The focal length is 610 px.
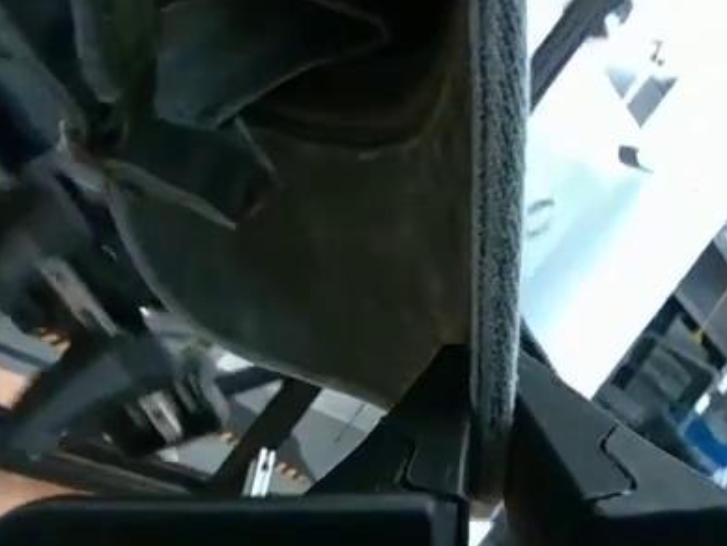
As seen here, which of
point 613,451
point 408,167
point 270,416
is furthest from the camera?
point 270,416

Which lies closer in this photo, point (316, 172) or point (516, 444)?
point (516, 444)

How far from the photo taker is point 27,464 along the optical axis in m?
0.612

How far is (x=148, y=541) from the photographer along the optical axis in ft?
0.118

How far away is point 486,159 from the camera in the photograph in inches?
2.87

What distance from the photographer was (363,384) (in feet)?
0.451

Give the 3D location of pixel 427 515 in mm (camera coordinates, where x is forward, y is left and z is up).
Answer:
(35, -4, -14)

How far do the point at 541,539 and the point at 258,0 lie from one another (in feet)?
0.385

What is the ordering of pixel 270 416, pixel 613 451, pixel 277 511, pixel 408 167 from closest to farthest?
1. pixel 277 511
2. pixel 613 451
3. pixel 408 167
4. pixel 270 416

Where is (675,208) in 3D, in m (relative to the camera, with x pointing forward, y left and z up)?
(3.061, -1.643, 0.338)

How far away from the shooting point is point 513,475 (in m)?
0.075

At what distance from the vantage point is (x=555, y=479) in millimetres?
61

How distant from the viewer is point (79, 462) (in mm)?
652

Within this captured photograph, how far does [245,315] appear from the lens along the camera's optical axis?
0.497 ft

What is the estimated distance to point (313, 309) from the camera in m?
0.147

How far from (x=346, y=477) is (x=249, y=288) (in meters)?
0.096

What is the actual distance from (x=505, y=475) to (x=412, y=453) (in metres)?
0.020

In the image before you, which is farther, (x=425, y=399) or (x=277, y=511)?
(x=425, y=399)

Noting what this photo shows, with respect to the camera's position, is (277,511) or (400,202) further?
(400,202)

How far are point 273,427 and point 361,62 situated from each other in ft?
2.090

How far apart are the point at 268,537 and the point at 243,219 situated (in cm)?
12.2

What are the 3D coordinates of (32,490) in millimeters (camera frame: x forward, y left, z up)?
(597, 314, -208)
